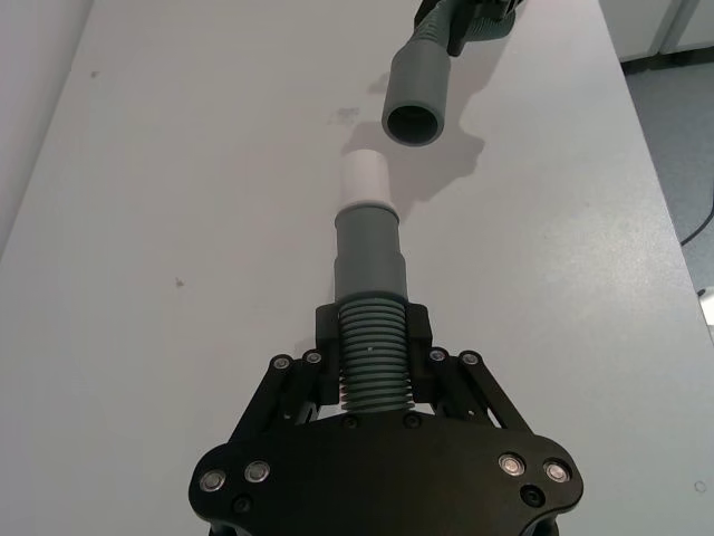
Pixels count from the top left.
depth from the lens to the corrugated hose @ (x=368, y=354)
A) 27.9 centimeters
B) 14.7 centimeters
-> B)
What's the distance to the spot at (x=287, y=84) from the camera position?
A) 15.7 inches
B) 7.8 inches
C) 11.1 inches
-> A)
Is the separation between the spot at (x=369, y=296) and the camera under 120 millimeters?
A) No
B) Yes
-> A)
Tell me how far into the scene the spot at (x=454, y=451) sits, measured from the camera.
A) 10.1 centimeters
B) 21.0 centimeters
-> A)
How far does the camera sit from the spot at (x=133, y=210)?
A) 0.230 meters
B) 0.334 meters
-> B)
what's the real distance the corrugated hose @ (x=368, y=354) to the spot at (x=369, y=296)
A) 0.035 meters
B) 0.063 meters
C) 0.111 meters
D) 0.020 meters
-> D)
